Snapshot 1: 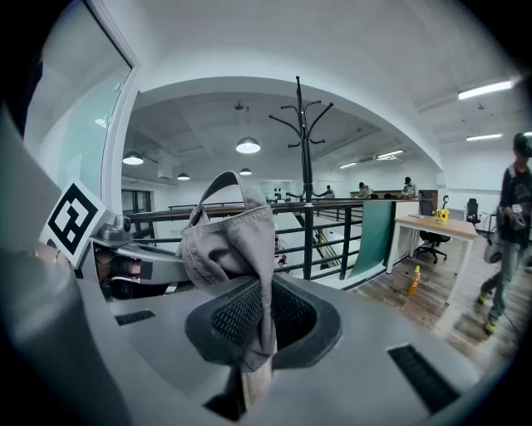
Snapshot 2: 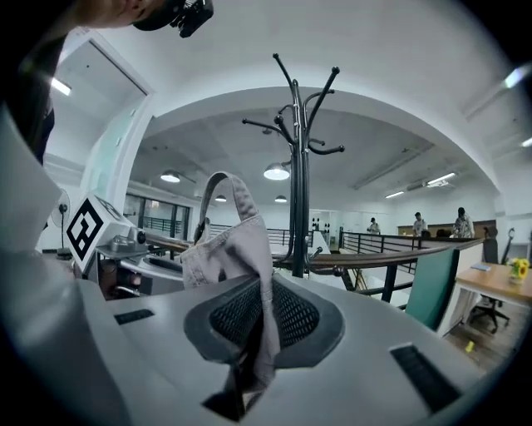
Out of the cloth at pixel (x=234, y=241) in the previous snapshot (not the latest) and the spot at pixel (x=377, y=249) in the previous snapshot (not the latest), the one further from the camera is the spot at pixel (x=377, y=249) in the previous snapshot (not the latest).
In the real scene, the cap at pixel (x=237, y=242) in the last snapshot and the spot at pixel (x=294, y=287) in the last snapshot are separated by 0.057 metres, point to point.
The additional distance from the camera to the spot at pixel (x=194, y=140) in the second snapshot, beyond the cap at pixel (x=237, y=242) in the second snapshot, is 2.792 metres.
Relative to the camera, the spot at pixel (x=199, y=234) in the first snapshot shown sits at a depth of 0.107 metres.
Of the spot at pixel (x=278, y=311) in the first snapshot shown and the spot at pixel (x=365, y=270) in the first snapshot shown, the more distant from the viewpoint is the spot at pixel (x=365, y=270) in the first snapshot shown.
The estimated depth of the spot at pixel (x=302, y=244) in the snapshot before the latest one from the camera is 4.275 metres.
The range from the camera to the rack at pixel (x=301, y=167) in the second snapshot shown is 0.334 metres.
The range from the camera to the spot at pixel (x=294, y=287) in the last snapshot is 0.081 metres.
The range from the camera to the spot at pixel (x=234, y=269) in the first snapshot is 0.104 metres.
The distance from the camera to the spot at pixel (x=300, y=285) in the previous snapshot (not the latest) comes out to 0.081 metres.
